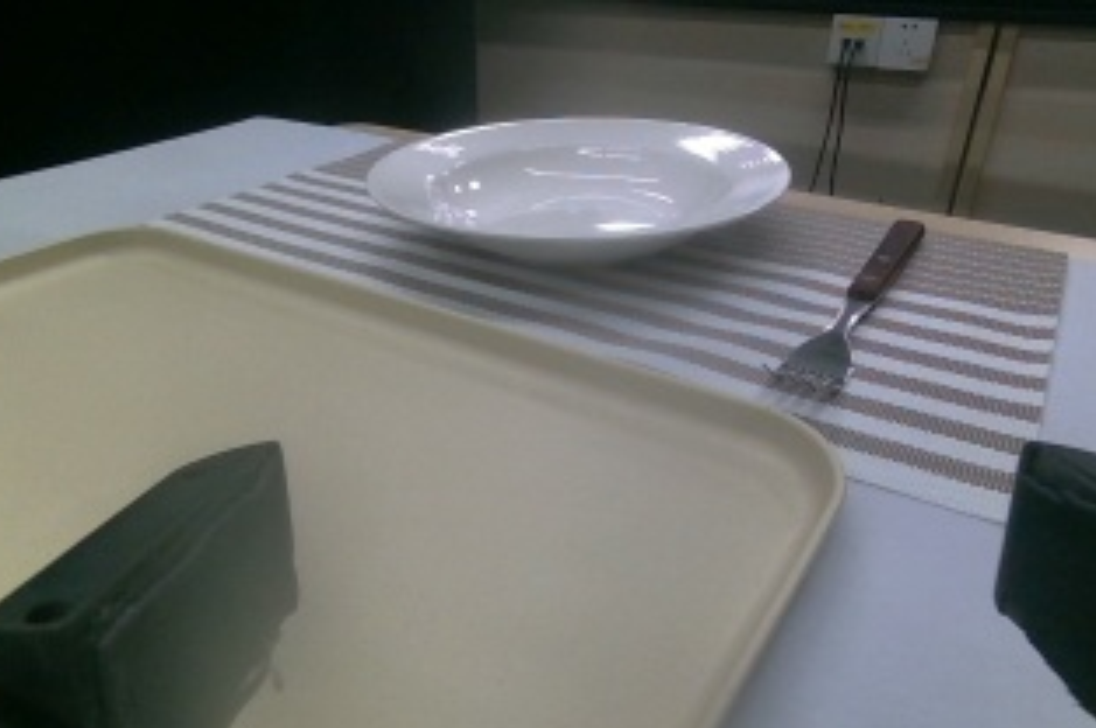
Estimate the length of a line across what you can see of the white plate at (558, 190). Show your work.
Real size ≈ 19.2 cm
Opposite edges: (369, 190), (782, 190)
Size in pixels = 782 - 369 = 413 px
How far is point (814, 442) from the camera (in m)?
0.220
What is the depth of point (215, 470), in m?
0.083
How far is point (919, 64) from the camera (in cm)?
128.7
